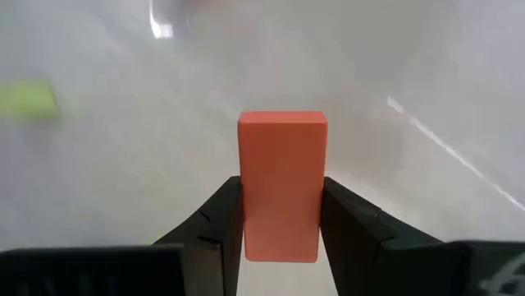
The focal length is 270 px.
If the yellow-green block at pixel (26, 94) were pushed sideways toward the image's middle, would it go right or left?
[a] left
[b] right
[b] right
If every pixel's x is replaced by image width minus x, does the yellow-green block at pixel (26, 94) then sit to the right or left of the oblong orange-red block at pixel (281, 136)?
[a] left
[b] right
[b] right
Is it correct to say that the oblong orange-red block at pixel (281, 136) sits nearer to the camera than the yellow-green block at pixel (26, 94)?
[a] no
[b] yes
[b] yes
